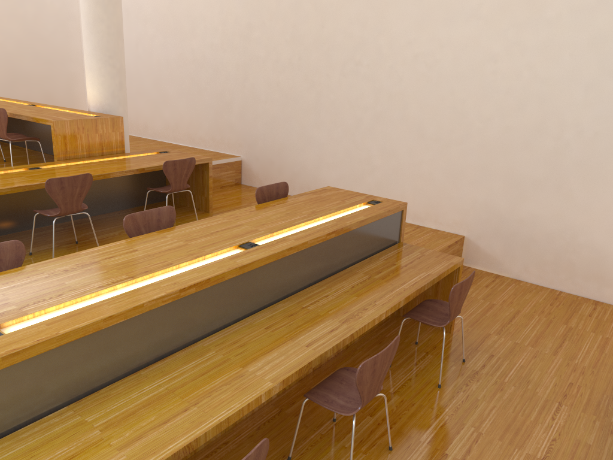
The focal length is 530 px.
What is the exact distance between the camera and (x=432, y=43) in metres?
5.21

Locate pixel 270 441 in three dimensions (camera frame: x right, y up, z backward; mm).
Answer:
(-193, -1124, -2828)

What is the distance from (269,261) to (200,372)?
2.55ft

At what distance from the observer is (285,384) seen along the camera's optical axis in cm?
235

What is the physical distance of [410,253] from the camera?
3.96 metres

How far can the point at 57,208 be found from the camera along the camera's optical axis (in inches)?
172

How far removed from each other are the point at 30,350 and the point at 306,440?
5.01 ft

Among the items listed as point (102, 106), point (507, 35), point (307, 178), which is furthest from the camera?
point (307, 178)

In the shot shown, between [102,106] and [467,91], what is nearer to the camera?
[467,91]

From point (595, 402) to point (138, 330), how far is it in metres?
2.78

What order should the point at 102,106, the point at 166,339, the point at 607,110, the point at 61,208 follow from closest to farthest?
the point at 166,339
the point at 61,208
the point at 607,110
the point at 102,106

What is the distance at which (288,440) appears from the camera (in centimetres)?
284

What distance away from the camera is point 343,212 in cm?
387

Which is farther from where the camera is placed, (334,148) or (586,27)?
(334,148)

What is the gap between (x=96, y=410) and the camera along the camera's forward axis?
2.06 metres

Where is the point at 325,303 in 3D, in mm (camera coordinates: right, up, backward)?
(109, -425, -3076)

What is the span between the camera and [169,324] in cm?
244

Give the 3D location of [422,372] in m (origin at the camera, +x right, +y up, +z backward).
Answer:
(0.78, -0.95, -3.53)

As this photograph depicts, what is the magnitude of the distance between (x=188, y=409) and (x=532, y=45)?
4251 millimetres

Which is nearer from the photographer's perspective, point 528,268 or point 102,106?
point 528,268

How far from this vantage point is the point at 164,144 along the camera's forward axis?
780 cm

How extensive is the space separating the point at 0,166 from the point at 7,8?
11.0 ft

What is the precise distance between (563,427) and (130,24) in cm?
763
